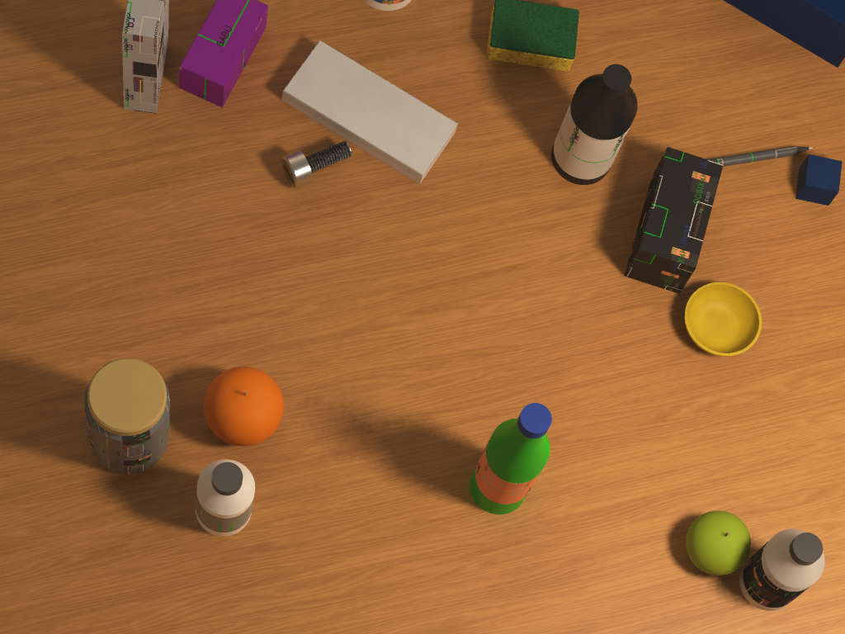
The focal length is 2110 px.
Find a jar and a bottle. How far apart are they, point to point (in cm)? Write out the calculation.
Jar: pixel (127, 415), depth ≈ 202.9 cm
Bottle: pixel (512, 461), depth ≈ 203.6 cm
Gap across the image ≈ 37.3 cm
Depth gap = 203.6 − 202.9 = 0.7 cm
Straight-line distance = √(gap across the image² + depth gap²) = √(37.3² + 0.7²) = 37.3 cm
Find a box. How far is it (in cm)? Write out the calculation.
Position in the image: (369, 111)
Opposite edges: (299, 69), (439, 154)
Apparent size = √((439 − 299)² + (154 − 69)²) = 164 px
Physical size ≈ 18.0 cm
Distance = focal length × physical size ÷ apparent size = 2110 × 18.0 ÷ 164 = 231.6 cm
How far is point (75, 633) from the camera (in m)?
2.085
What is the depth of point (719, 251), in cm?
231.7
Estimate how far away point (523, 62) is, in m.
2.363
